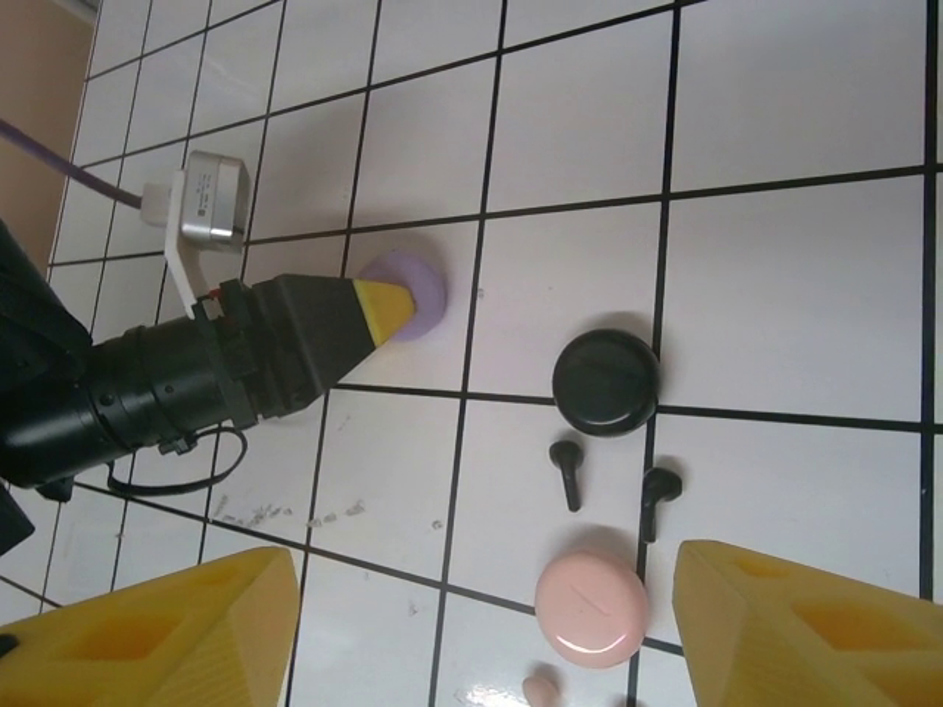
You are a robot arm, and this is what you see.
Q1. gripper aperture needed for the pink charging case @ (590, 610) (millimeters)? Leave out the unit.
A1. 47

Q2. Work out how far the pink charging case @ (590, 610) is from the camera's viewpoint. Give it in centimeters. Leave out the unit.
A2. 24.4

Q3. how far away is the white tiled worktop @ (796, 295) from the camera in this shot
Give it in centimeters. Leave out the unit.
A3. 24.0

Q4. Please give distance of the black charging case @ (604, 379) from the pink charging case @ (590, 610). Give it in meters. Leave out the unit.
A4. 0.098

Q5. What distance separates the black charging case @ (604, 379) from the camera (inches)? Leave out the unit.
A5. 10.1

